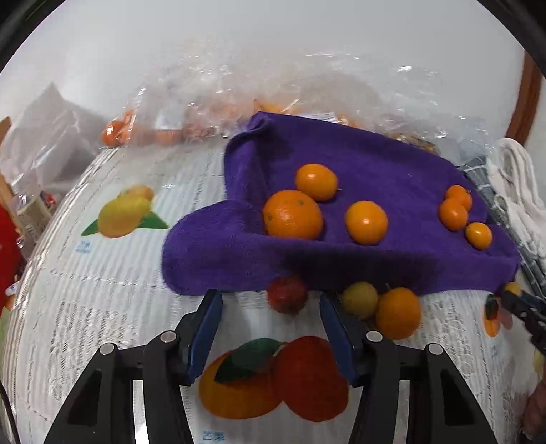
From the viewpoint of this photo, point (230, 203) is 0.124 metres away.
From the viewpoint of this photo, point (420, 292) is 0.134 metres away.
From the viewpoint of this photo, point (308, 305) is 0.128 metres away.
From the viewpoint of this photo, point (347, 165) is 0.246 metres away.
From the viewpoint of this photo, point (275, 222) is 0.136 metres away.
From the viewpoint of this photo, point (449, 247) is 0.174 metres away.
